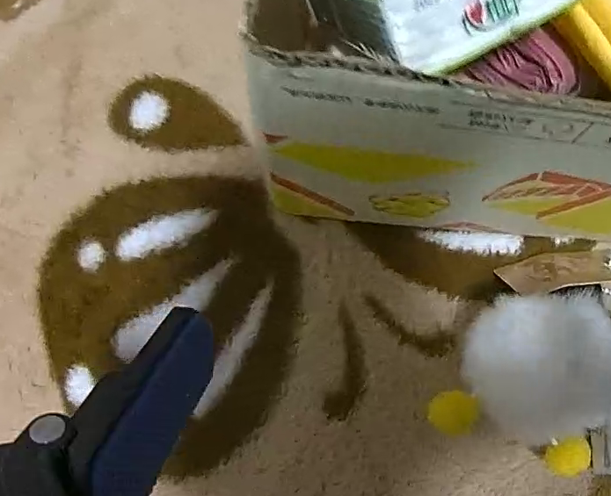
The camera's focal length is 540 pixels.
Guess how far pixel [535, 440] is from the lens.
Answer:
approximately 0.164 m
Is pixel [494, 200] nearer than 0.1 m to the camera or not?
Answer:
nope
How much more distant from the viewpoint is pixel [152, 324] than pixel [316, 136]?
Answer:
approximately 0.060 m
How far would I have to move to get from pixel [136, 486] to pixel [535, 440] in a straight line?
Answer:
approximately 0.134 m
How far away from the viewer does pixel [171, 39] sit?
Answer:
approximately 0.230 m
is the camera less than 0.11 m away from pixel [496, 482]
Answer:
nope
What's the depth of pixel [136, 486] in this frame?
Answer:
approximately 0.083 m
